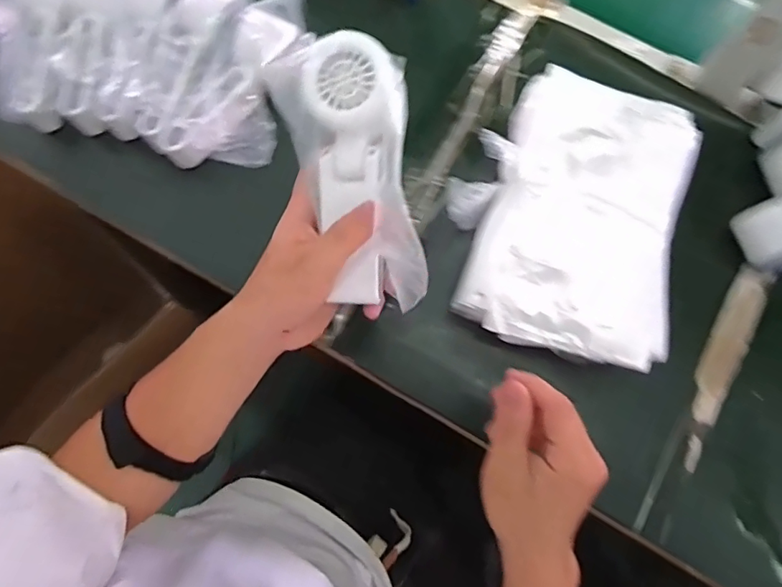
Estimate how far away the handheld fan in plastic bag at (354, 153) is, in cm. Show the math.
Opposite edges: (323, 36), (404, 312)
Physical size ≈ 18.0 cm
Apparent size = √((404 - 323)² + (312 - 36)²) = 288 px
Focal length ≈ 520 px
Depth = focal length × physical size / apparent size = 520 × 18.0 / 288 = 32.5 cm
